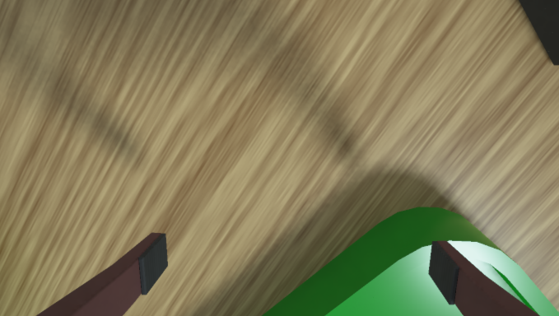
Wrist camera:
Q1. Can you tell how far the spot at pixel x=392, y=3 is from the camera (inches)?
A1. 5.7

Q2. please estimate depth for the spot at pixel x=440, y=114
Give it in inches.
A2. 6.1

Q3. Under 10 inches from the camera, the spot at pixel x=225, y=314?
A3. Yes

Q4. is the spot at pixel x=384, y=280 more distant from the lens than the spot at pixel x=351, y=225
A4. No

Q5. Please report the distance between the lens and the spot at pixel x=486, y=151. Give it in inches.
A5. 6.2

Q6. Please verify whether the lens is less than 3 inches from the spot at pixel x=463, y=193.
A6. No

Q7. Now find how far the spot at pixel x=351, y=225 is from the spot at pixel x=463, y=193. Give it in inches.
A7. 2.2

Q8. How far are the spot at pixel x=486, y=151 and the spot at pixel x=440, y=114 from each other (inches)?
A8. 1.1

